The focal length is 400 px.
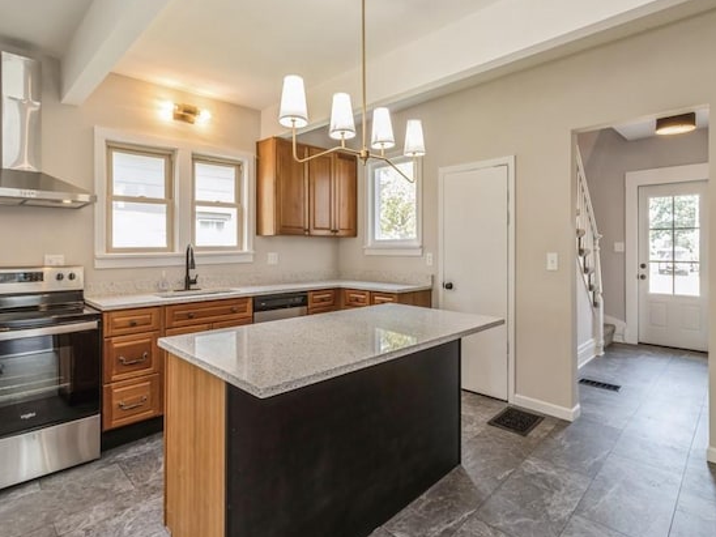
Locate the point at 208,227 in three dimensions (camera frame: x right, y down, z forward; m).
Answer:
(-1.50, -0.41, 4.03)

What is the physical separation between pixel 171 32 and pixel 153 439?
287 cm

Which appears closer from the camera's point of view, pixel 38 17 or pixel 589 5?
pixel 589 5

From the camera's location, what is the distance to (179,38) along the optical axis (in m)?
2.84

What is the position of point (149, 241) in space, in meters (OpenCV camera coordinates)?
(-1.89, -0.25, 3.64)

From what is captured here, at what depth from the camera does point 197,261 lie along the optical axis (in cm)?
386

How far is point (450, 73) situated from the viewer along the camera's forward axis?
2666 millimetres

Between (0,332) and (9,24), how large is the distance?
79.5 inches

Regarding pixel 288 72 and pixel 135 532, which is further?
pixel 288 72

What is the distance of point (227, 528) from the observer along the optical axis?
1.39m

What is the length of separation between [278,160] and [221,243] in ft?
3.41

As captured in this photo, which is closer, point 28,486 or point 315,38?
point 28,486

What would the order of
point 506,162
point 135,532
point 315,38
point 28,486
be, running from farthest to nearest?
point 506,162, point 315,38, point 28,486, point 135,532

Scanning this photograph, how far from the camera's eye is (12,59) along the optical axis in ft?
9.06

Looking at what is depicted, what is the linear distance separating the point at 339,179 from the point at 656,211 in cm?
402

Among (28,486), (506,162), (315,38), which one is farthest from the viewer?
(506,162)

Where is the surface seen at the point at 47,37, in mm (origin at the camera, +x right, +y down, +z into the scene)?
(-2161, -1612, 2765)

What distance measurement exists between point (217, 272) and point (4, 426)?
2.02m

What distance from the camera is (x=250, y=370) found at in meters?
1.32

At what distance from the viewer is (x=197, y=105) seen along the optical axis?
3.88 meters

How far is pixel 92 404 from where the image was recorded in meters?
2.58

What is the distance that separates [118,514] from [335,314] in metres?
1.49

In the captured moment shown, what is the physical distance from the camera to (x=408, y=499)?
215 cm
